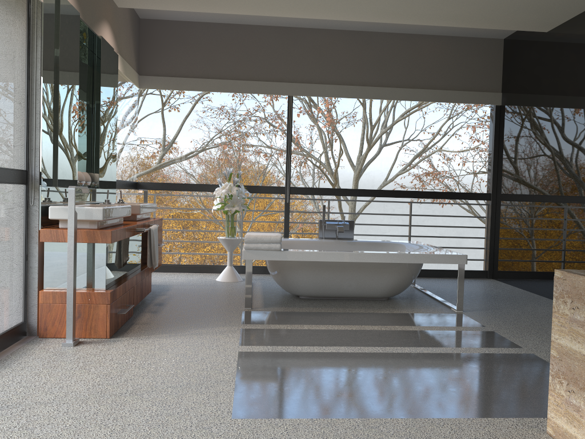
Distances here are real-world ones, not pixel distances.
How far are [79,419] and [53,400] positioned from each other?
0.26 meters

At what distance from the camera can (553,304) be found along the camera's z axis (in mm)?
2114

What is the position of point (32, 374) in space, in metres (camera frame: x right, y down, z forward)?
(-1.35, 0.83, 2.63)

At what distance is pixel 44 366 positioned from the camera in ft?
9.04

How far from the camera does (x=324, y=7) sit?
4861mm

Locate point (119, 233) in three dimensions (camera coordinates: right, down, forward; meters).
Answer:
(-1.19, 0.13, 3.49)

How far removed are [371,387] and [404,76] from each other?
4.54 meters

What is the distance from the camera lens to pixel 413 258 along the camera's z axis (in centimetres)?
438

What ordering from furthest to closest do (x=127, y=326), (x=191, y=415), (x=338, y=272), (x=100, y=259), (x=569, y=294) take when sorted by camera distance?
(x=338, y=272) > (x=127, y=326) > (x=100, y=259) > (x=191, y=415) > (x=569, y=294)

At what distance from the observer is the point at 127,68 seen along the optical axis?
538 centimetres

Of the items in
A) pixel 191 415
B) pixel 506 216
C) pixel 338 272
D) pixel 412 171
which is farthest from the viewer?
pixel 412 171

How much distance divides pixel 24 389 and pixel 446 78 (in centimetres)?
558

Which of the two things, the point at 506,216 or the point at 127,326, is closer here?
the point at 127,326

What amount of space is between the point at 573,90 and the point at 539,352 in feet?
9.32

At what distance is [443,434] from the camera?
210cm

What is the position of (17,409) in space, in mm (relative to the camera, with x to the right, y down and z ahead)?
(-1201, 852, 2213)

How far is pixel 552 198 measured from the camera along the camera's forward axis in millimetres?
5181

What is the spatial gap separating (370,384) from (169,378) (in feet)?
3.43

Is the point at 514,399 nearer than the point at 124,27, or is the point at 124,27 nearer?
the point at 514,399

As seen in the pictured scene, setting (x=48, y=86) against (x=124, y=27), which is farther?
(x=124, y=27)

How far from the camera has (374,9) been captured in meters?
4.87

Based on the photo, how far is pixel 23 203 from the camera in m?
5.12

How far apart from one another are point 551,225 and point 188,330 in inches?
150
